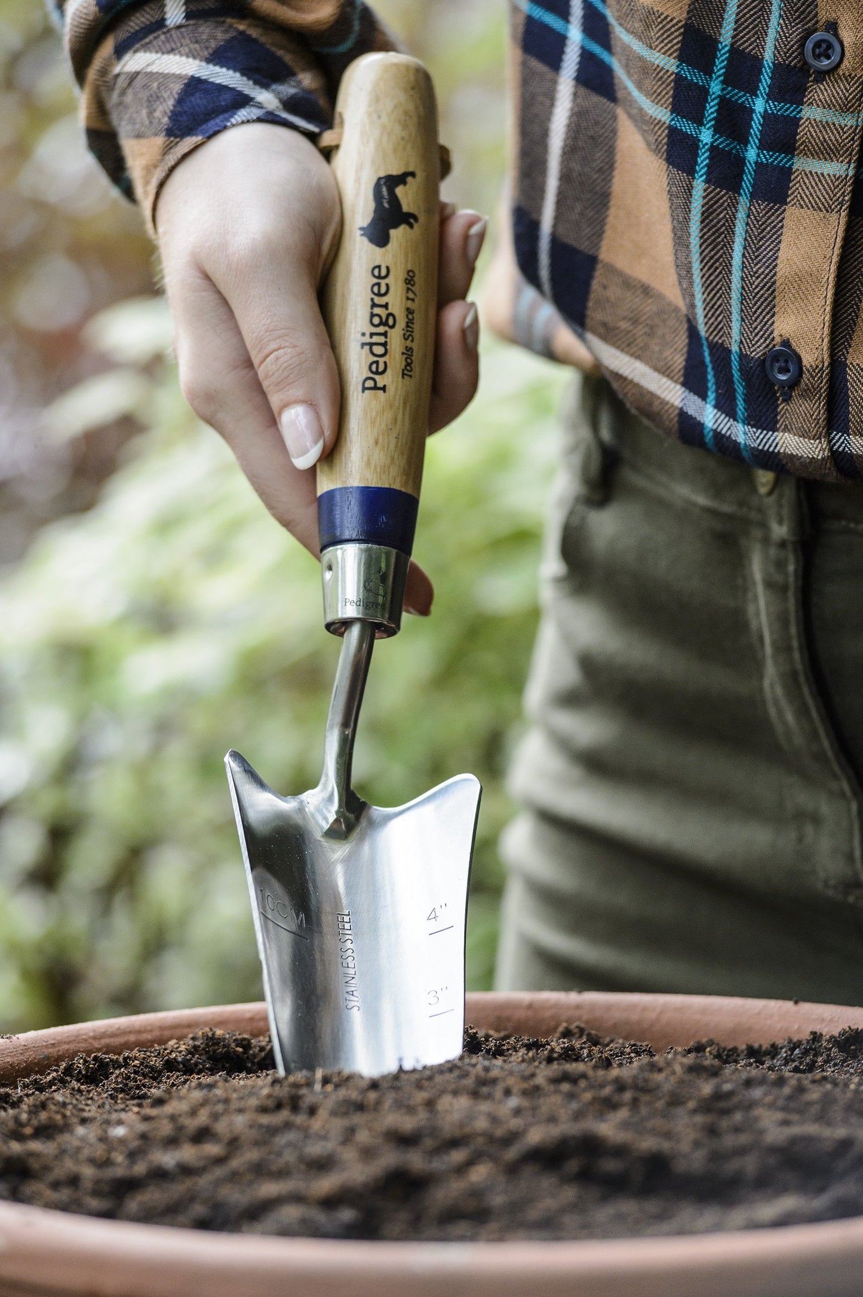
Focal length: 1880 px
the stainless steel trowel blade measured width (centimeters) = 8.3
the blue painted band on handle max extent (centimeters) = 3.0
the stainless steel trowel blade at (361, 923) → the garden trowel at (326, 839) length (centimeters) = 3.3
